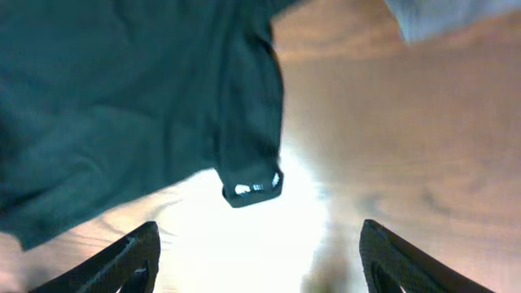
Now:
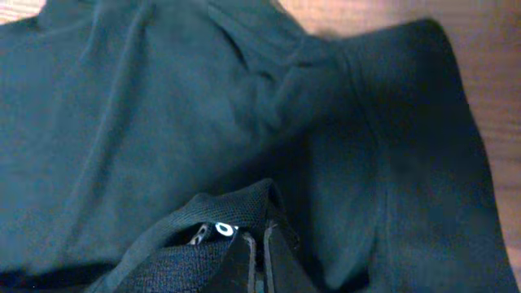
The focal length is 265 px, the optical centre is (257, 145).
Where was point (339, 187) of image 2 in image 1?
[231, 47]
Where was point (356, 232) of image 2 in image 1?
[243, 65]
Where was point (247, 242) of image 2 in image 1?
on the gripper
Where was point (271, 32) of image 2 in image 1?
out of view
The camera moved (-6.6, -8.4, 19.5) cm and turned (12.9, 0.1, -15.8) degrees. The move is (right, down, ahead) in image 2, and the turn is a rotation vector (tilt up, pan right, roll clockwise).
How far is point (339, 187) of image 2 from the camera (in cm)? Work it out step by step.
In image 1: (231, 47)
Lens distortion: small
Without the rotation = (231, 47) rotated by (-12.9, -0.1, 15.8) degrees = (250, 107)
Parallax in x = 250 − 339 = -89 px
Pixels from centre = 250 − 257 = -7 px
Depth = (focal length × move right − pixels from centre × move ahead) / parallax = (265 × (-6.6) − (-7) × 19.5) / (-89) = (-1749 − (-136.5)) / (-89) = -1612.5 / (-89) = 18.1 cm
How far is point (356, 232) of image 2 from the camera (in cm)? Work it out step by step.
In image 1: (243, 65)
Lens distortion: small
Without the rotation = (243, 65) rotated by (-12.9, -0.1, 15.8) degrees = (257, 125)
Parallax in y = 125 − 232 = -107 px
Pixels from centre = 125 − 145 = -20 px
Depth = (focal length × move down − pixels from centre × move ahead) / parallax = (265 × (-8.4) − (-20) × 19.5) / (-107) = (-2226 − (-390)) / (-107) = -1836 / (-107) = 17.2 cm
